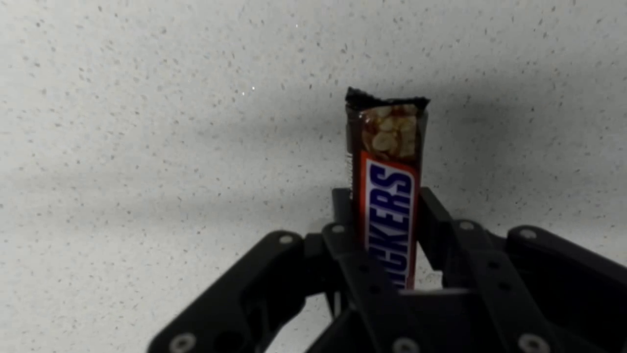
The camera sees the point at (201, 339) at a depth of 8.1 centimeters.
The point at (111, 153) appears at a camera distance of 24.0 centimeters.
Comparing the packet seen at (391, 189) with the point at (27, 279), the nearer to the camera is the packet seen at (391, 189).
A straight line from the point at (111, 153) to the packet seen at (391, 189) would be 19.2 centimeters long.
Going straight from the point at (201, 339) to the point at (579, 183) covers 28.0 centimeters.
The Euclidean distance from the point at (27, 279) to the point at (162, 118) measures 17.8 centimeters.
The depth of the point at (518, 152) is 24.7 centimeters.
